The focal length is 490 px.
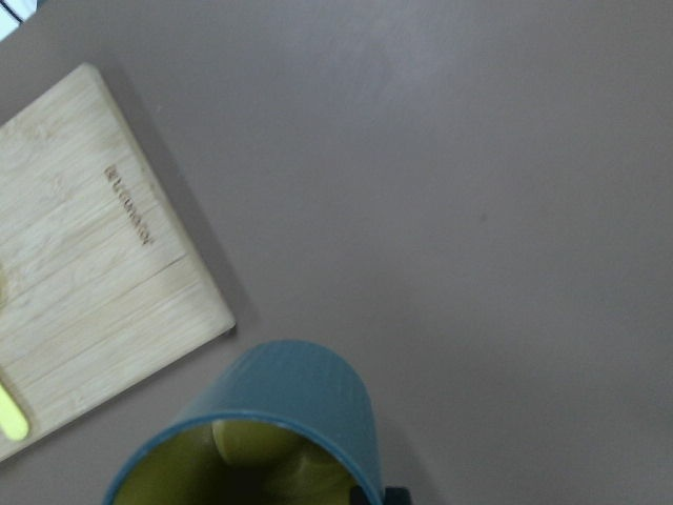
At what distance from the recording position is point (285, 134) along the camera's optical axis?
36.5 centimetres

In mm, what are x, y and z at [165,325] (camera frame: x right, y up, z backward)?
(-131, -57, -371)

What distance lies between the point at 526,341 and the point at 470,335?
0.037m

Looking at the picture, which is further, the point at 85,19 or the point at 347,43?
the point at 85,19

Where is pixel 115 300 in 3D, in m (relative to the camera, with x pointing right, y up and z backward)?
(-0.174, -0.039, -0.379)

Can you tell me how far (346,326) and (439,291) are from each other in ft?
0.236

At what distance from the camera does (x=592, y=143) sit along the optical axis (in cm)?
32.1

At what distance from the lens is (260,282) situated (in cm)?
37.2

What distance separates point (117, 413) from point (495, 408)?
0.976 feet

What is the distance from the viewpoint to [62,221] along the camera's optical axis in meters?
0.387

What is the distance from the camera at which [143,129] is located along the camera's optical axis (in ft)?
1.277

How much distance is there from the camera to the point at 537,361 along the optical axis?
1.085 feet

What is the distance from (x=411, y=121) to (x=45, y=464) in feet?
1.357

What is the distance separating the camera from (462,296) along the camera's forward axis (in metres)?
0.340

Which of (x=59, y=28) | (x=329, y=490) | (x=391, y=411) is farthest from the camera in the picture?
(x=59, y=28)

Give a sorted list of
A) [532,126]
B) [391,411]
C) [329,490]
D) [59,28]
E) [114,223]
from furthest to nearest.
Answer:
[59,28]
[114,223]
[391,411]
[532,126]
[329,490]

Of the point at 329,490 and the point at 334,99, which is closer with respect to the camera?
the point at 329,490

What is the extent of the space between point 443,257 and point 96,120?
28.6 cm

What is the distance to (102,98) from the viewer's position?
14.90 inches

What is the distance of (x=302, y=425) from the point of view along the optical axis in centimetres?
15.2

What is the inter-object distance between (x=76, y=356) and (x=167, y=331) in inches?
3.28

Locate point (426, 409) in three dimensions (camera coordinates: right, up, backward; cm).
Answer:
(6.3, -11.3, -34.7)

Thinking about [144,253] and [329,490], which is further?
[144,253]
